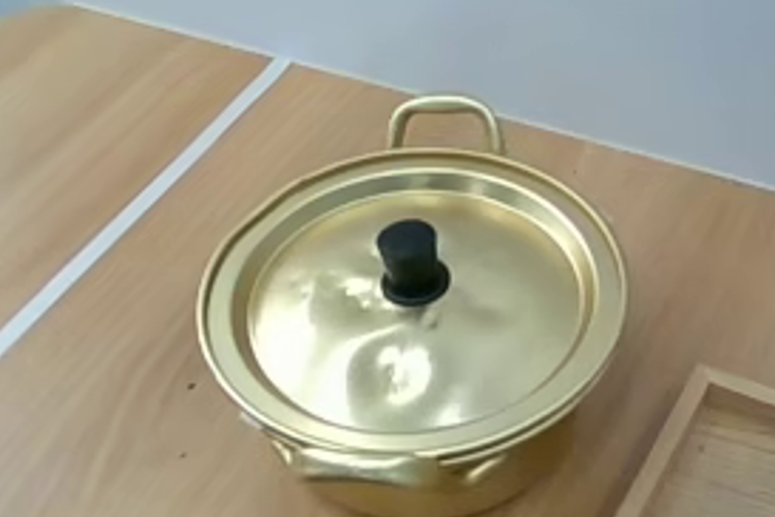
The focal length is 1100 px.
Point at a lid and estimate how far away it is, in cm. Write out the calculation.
Location: (415, 302)
Endpoints: (200, 301), (623, 301)
Size in the image = 623 - 200 = 423 px
Real size ≈ 16.9 cm
Distance from the camera = focal length · real size / size in the image = 1100 · 16.9 / 423 = 43.9 cm
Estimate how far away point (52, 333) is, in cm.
54.3
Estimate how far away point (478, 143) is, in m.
0.61
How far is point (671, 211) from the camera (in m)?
0.56
